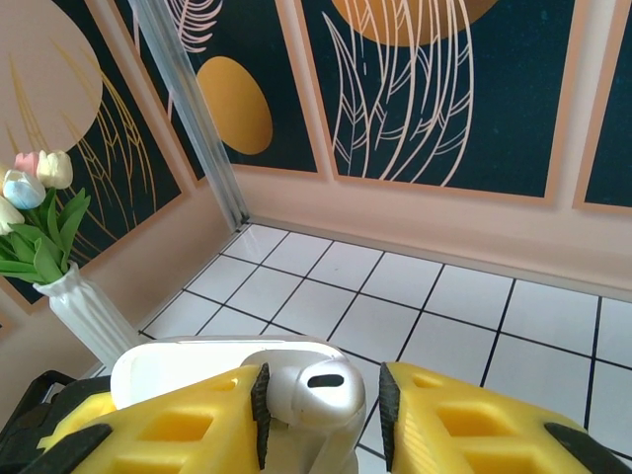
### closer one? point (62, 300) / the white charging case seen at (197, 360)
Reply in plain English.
Closer: the white charging case seen at (197, 360)

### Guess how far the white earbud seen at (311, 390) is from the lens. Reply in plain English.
It's about 8.8 cm away.

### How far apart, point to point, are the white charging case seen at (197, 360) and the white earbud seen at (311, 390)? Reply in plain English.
Roughly 2.9 cm in a straight line.

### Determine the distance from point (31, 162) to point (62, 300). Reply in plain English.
I get 16.9 cm.

